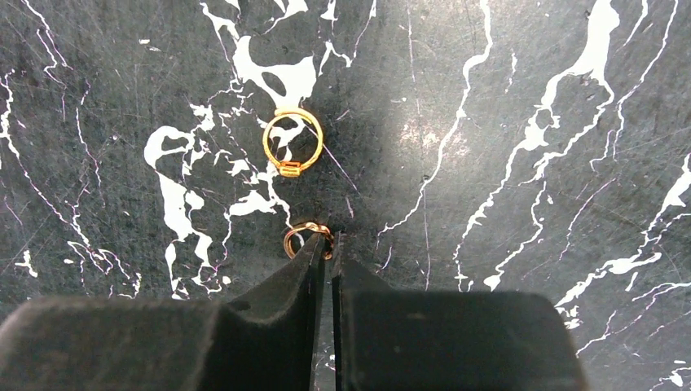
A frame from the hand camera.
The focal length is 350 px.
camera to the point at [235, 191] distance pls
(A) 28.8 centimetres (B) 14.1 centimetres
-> (B) 14.1 centimetres
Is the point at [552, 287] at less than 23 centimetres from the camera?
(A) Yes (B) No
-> (A) Yes
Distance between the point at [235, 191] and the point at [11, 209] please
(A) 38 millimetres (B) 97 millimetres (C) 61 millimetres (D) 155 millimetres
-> (B) 97 millimetres
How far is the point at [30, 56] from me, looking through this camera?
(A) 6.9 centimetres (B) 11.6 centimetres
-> (B) 11.6 centimetres
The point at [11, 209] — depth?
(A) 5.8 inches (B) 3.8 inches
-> (A) 5.8 inches
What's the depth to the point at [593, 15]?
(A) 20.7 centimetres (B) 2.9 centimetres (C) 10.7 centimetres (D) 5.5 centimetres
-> (C) 10.7 centimetres
